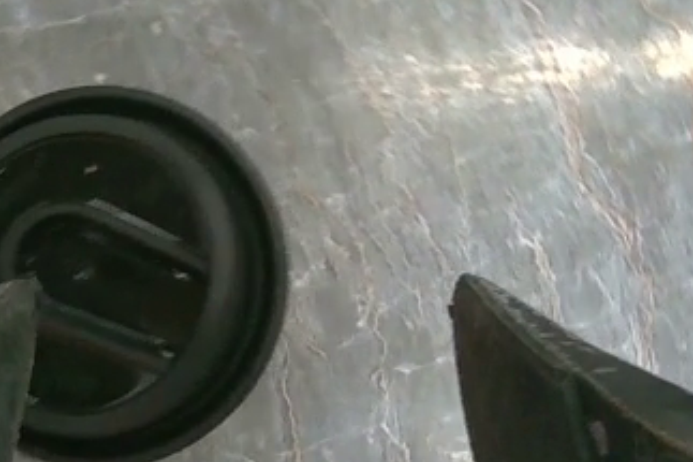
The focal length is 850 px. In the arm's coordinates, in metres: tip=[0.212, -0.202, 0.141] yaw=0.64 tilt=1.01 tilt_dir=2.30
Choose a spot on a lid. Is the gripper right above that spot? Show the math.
Lid: at (99, 192)
Spot straight below the gripper: (269, 301)
Offset right in the image ≈ -0.036 m
Offset up in the image ≈ 0.023 m
Image right, in the arm's axes = (cos(yaw), sin(yaw)) = (cos(0.64), sin(0.64)) = (0.802, 0.597)
Image up, in the arm's axes = (-sin(yaw), cos(yaw)) = (-0.597, 0.802)
Move = offset right * image right + offset up * image up = -0.036 * (0.802, 0.597) + 0.023 * (-0.597, 0.802) = (-0.043, -0.003) m
New position = tip + move = (0.212, -0.202) + (-0.043, -0.003) = (0.169, -0.205) m
Distance to move = sqrt((-0.043)^2 + (-0.003)^2) = 0.043 m
Lined up (within 0.02 m)? 0.043 >= 0.02, so no
